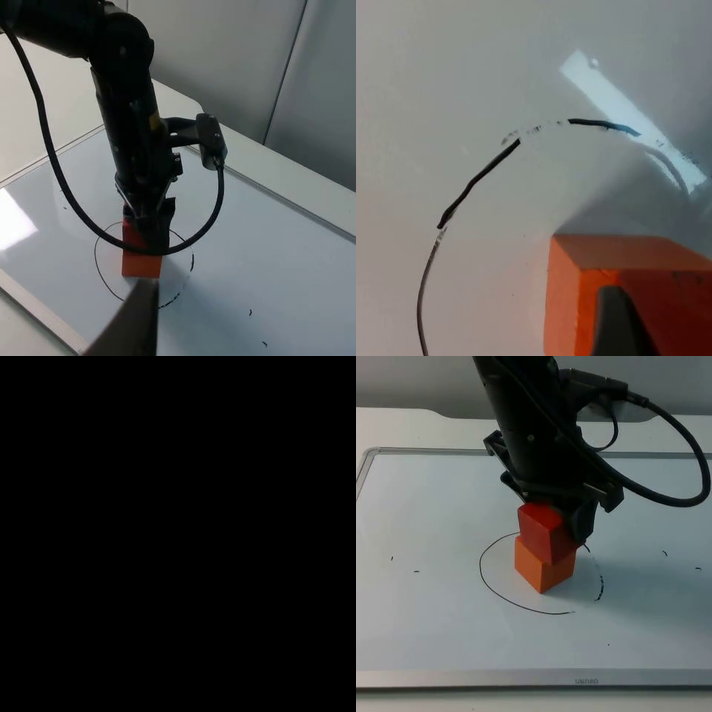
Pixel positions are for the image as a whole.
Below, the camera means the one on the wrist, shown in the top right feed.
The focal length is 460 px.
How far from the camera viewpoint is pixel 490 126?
0.590 feet

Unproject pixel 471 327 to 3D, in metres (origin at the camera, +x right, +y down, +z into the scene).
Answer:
(-0.025, 0.060, 0.184)

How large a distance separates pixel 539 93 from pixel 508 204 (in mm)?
45

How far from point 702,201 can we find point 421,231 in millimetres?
116

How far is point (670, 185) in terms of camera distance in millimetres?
191

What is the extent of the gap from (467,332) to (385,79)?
0.102 metres

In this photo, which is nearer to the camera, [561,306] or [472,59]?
[561,306]

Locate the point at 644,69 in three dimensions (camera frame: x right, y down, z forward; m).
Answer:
(0.044, -0.044, 0.186)

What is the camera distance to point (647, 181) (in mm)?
189

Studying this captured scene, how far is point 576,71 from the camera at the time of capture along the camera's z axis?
0.183m

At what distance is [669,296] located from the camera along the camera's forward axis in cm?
10.9

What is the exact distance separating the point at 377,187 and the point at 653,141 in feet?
0.360

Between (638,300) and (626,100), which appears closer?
(638,300)

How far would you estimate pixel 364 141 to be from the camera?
0.175m

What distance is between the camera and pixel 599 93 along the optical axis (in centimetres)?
18.4

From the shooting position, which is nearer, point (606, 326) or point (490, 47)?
point (606, 326)

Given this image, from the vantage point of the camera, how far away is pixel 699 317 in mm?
102
